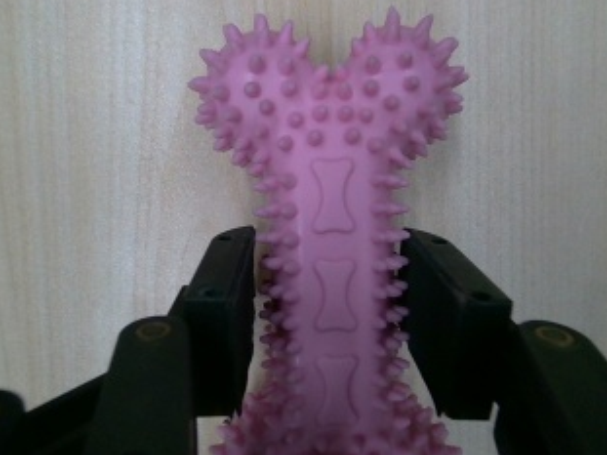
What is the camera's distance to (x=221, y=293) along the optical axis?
0.228 ft

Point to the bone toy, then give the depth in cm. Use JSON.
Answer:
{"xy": [330, 141], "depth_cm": 7.4}

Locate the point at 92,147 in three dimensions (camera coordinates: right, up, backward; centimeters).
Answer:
(-5.8, 2.2, -11.4)

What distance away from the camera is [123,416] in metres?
0.049

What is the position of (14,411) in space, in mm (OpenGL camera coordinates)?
(-37, -23, -51)

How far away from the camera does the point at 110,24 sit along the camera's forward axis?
0.111 meters

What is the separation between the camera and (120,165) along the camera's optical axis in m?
0.114

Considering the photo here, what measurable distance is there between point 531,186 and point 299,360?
0.266 feet

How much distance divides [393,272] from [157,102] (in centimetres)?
7.8

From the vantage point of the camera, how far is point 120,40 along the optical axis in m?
0.112

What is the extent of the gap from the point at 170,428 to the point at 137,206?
8.0 centimetres

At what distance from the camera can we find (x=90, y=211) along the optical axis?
11.5 centimetres

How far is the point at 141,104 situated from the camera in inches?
4.45

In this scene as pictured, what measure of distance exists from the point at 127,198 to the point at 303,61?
0.219 feet

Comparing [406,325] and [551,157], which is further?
[551,157]

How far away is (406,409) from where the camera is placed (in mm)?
82

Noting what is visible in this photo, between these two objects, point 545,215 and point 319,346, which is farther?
point 545,215
